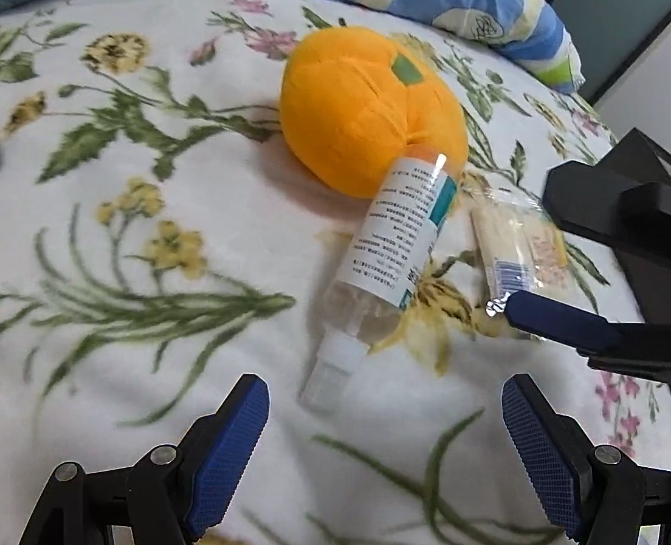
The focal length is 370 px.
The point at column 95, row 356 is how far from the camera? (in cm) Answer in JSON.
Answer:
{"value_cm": 14.2}
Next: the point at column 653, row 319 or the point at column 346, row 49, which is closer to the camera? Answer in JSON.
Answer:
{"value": "point at column 346, row 49"}
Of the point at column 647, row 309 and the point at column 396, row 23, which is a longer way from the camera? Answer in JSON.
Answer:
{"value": "point at column 396, row 23"}
